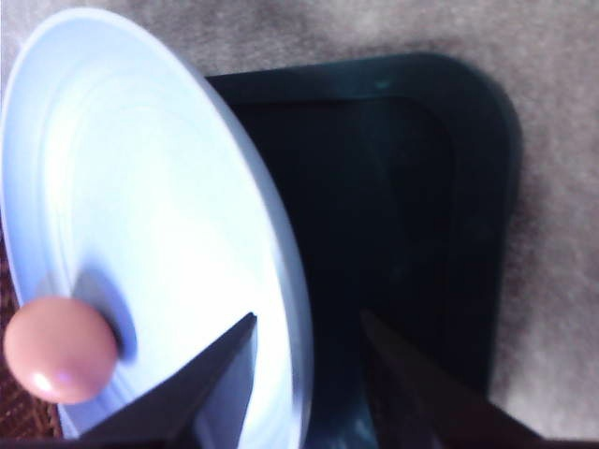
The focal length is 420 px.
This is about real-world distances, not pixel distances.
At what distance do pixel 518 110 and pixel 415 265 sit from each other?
4.4cm

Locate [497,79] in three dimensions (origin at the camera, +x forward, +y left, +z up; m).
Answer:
(0.096, -0.043, 0.033)

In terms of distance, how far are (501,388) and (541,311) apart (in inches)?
0.96

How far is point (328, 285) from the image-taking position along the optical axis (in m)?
0.130

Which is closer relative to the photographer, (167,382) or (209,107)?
(167,382)

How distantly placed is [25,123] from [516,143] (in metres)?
0.193

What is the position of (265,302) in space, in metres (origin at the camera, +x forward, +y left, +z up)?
(0.137, 0.014, -0.026)

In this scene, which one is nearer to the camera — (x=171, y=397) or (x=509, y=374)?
(x=171, y=397)

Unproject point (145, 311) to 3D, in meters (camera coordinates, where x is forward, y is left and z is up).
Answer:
(0.188, 0.072, -0.039)

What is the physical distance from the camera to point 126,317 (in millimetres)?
199

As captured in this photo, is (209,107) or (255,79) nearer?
(209,107)

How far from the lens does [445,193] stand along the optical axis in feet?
0.339

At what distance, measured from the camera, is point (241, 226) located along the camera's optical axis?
13.6cm

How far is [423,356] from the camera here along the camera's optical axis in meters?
0.095

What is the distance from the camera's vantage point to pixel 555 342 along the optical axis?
0.326 ft

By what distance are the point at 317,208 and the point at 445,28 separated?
5.7cm

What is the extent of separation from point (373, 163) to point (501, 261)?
40 mm

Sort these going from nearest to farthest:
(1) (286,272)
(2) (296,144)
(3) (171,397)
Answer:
(3) (171,397) < (1) (286,272) < (2) (296,144)

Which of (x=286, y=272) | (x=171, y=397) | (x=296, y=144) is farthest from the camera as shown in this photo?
(x=296, y=144)

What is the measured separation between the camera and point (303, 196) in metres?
0.129

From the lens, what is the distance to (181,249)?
162mm

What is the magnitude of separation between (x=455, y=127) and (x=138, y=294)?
151 mm

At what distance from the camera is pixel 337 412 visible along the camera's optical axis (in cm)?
13.8
